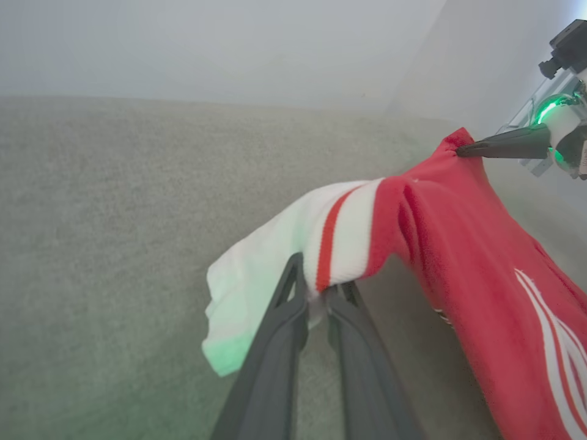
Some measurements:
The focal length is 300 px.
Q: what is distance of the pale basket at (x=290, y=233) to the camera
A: Not in view
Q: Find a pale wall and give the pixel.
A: (x=175, y=42)
